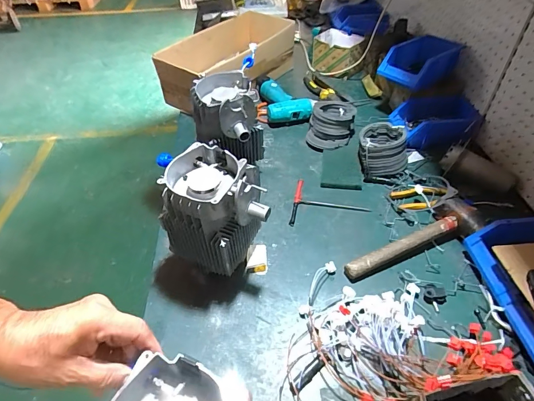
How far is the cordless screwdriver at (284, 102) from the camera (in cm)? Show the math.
Opposite edges: (258, 88), (311, 114)
Real size parallel to the image plane ≈ 16.5 cm
Size in pixels = sqrt((311 - 258)^2 + (114 - 88)^2) = 59 px
Focal length ≈ 360 px
Distance from the camera = focal length * real size / size in pixels = 360 * 16.5 / 59 = 100.7 cm
